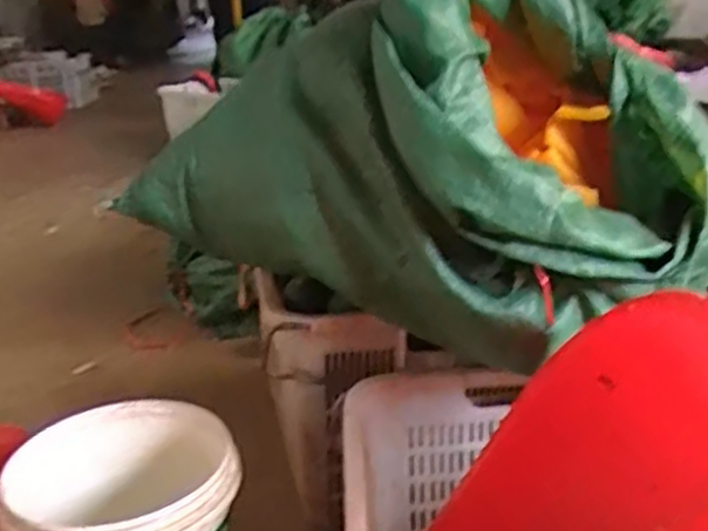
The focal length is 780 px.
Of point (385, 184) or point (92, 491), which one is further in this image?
point (92, 491)

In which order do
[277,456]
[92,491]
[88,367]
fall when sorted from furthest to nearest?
[88,367] > [277,456] > [92,491]

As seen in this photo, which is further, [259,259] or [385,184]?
[259,259]

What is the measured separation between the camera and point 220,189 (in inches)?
39.60

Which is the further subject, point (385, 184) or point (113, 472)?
point (113, 472)

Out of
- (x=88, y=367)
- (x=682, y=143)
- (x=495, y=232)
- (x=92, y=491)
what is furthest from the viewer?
(x=88, y=367)

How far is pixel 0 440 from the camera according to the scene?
1067mm

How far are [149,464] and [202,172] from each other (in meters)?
0.39

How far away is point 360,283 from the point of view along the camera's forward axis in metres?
0.95

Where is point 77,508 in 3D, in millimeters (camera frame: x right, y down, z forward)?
(-349, 307, 1003)

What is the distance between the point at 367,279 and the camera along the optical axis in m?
0.93

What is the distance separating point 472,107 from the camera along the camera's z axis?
87.5 cm

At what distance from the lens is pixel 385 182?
2.864 ft

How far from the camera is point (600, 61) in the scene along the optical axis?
1.02 meters

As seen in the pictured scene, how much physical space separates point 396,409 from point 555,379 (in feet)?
0.82

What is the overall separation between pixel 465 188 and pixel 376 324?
0.31 meters

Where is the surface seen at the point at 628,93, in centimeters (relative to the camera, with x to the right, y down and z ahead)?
(36.0, -22.5, 101.6)

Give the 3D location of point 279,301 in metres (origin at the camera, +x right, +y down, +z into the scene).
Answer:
(-0.103, 0.050, 1.094)

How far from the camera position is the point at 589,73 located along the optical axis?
3.457 feet

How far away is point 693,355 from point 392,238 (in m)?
0.34

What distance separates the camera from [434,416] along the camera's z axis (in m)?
1.03

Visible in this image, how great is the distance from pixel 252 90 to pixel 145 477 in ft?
1.71

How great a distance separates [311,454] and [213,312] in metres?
0.85
